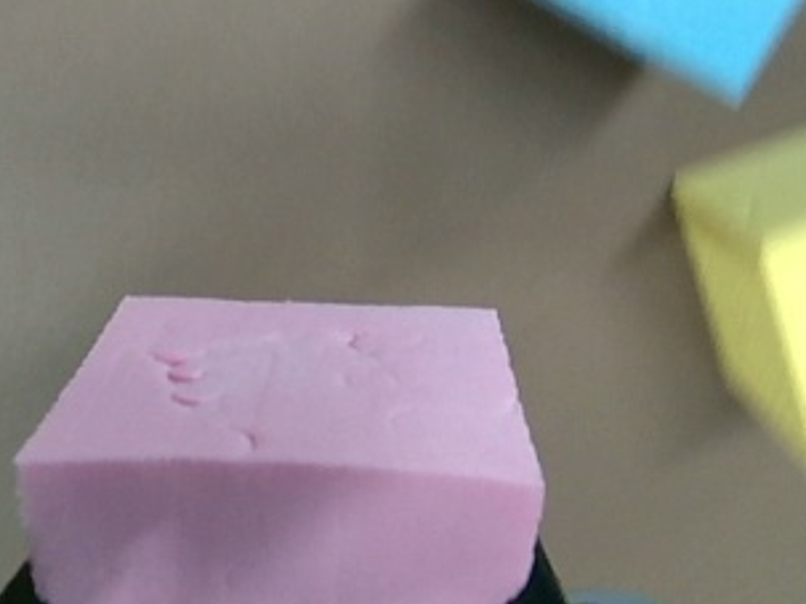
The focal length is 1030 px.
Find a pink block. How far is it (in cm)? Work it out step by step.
Location: (283, 498)
Opposite edges: (33, 545), (533, 545)
Size in pixels = 533 − 33 = 500 px
Physical size ≈ 6.0 cm
Depth = focal length × physical size / size in pixels = 1030 × 6.0 / 500 = 12.4 cm
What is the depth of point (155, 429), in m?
0.130
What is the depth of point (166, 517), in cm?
12.3
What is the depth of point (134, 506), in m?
0.122
